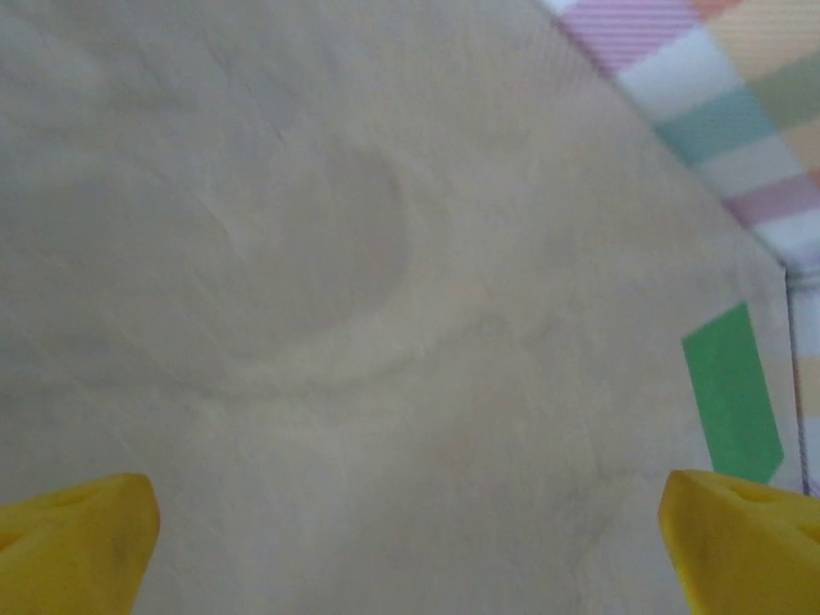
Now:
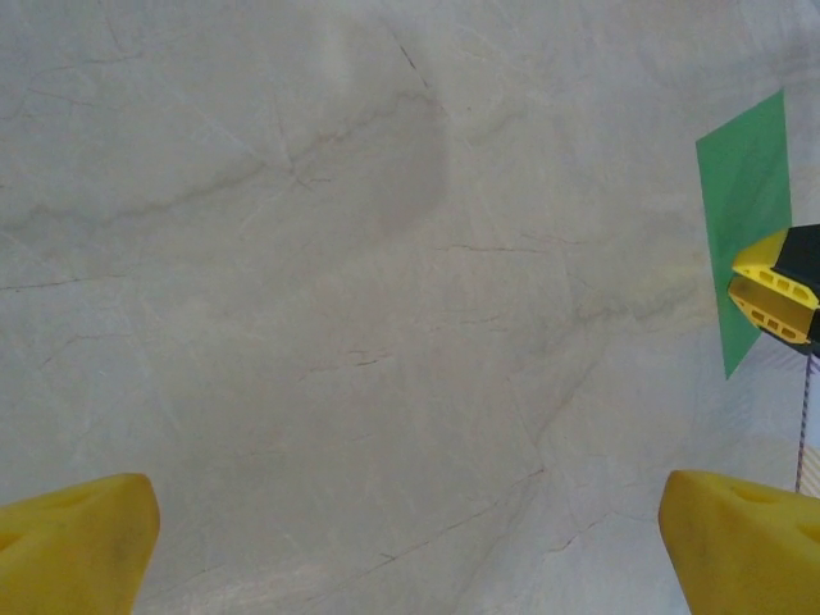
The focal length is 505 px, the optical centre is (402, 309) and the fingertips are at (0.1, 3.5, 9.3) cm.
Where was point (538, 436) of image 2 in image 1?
[574, 566]
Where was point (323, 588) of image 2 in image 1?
out of view
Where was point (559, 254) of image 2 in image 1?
[583, 424]
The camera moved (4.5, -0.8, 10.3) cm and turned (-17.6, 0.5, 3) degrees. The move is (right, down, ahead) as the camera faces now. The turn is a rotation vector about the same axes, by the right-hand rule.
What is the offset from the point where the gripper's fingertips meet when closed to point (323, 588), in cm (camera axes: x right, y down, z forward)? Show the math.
Same point in image 1: out of view, so can't triangulate
Estimated depth ≈ 17.8 cm
Right of the camera ≈ -2.8 cm
Down from the camera ≈ 10.0 cm
Offset = (right, down, depth) - fingertips = (-2.8, 10.0, 17.8) - (0.1, 3.5, 9.3) = (-2.9, 6.5, 8.5) cm
Between the fingers? no
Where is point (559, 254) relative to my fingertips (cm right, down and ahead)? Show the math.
Same point in image 1: (583, 424)
Lens distortion: small, but the point shifts too little to triangulate reliably
Estimated depth ≈ 25.5 cm
Right of the camera = (x - centre x) * depth / focal length = (559 - 402) * 25.5 / 505 = 7.9 cm
Down from the camera = (y - centre y) * depth / focal length = (254 - 309) * 25.5 / 505 = -2.8 cm
Offset = (right, down, depth) - fingertips = (7.9, -2.8, 25.5) - (0.1, 3.5, 9.3) = (7.8, -6.3, 16.2) cm
Between the fingers? no
